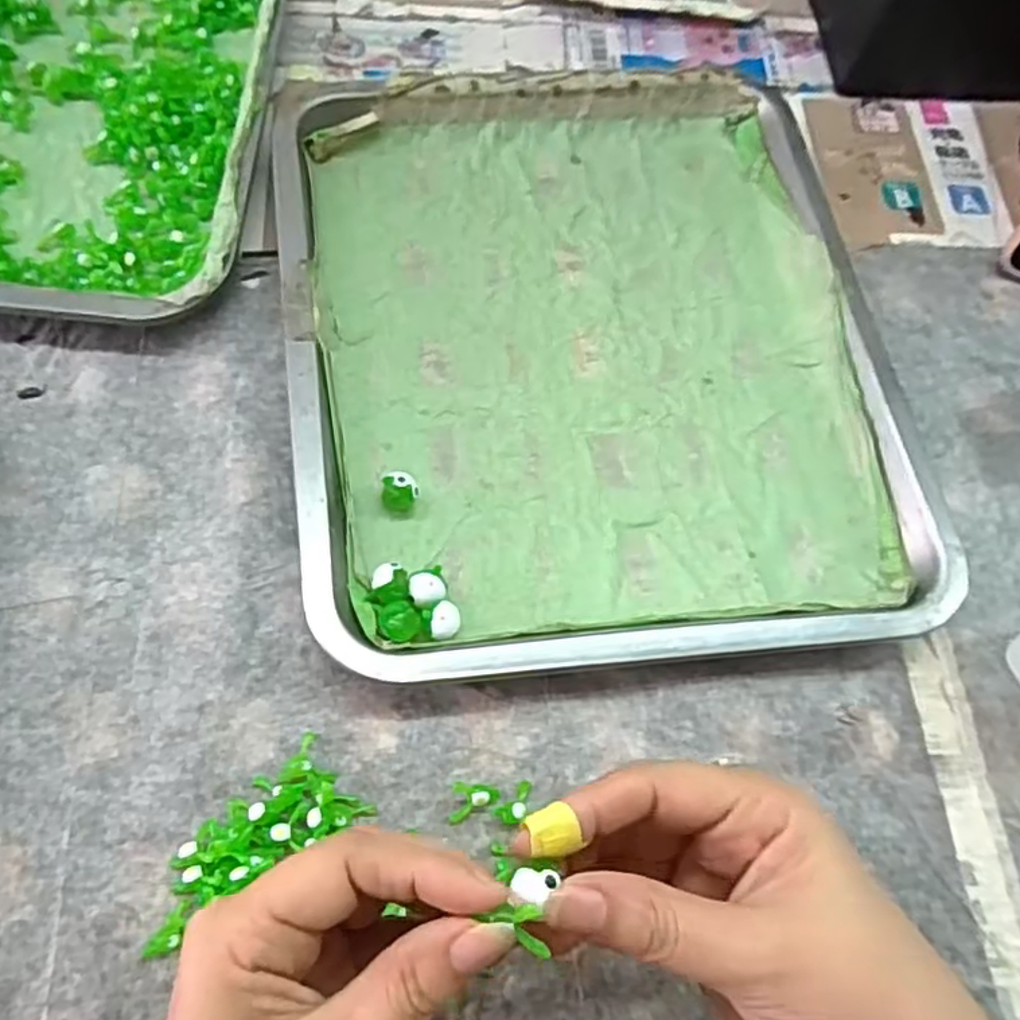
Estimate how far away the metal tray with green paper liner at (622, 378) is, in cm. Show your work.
Edge pixels: (300, 556), (966, 556)
Real span ≈ 30.0 cm
Apparent span = 966 - 300 = 666 px
Focal length ≈ 780 px
Depth = focal length · real span / apparent span = 780 · 30.0 / 666 = 35.1 cm
